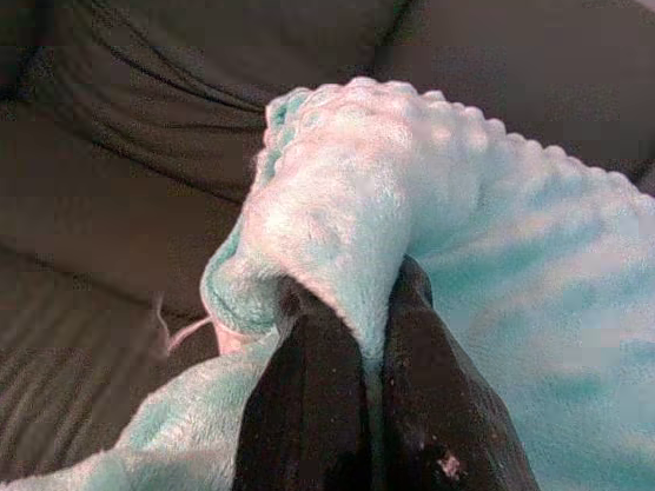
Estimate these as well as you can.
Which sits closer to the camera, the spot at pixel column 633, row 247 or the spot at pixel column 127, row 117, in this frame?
The spot at pixel column 633, row 247
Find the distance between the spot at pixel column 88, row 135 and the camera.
0.742 meters
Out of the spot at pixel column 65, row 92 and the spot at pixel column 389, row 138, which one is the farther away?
The spot at pixel column 65, row 92
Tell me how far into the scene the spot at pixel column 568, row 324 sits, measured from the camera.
0.118 meters
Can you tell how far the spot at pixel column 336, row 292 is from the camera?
0.076 meters
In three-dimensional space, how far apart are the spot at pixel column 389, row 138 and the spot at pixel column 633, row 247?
0.083 meters
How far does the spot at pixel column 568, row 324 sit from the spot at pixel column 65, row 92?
0.812 meters
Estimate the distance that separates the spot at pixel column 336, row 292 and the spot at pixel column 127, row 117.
0.762 meters
